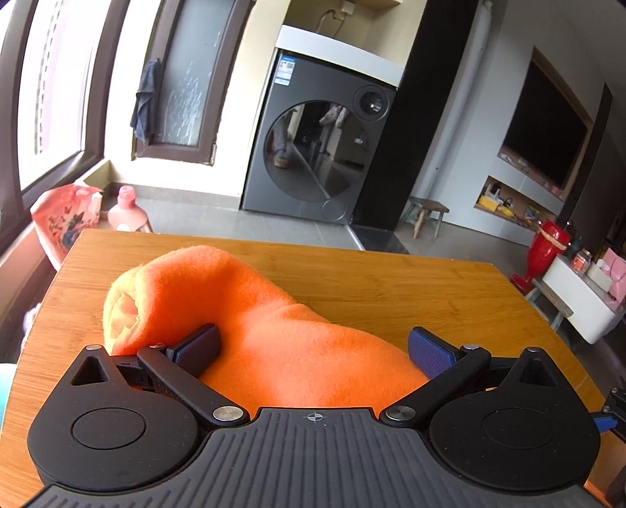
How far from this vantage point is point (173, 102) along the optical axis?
1.171 metres

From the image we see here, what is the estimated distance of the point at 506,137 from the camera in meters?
2.221

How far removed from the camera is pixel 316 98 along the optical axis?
1227 millimetres

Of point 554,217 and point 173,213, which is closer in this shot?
point 173,213

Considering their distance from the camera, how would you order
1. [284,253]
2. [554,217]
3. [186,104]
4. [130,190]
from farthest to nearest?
[554,217] → [186,104] → [130,190] → [284,253]

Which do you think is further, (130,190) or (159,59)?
(159,59)

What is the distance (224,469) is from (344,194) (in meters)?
1.581

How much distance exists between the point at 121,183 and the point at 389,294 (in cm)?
152.9

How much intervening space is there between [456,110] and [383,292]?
2075mm

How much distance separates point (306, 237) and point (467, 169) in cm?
177.3

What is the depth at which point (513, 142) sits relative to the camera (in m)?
2.267

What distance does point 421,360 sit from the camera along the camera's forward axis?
0.126 metres

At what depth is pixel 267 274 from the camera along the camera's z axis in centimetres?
26.1

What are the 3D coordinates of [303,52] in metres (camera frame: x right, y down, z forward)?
(-0.044, -0.942, 1.106)

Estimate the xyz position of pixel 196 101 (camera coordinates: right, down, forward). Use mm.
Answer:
(-559, -761, 1202)

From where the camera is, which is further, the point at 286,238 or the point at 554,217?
the point at 554,217

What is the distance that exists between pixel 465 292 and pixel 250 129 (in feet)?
4.189

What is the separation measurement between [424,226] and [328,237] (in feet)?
3.057

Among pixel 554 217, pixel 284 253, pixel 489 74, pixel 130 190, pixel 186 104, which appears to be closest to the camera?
pixel 284 253

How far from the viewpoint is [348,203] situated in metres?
1.608

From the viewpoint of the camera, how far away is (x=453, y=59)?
4.063ft

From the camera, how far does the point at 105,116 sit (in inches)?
41.87

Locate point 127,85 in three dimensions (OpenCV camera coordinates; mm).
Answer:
(-879, -824, 1012)
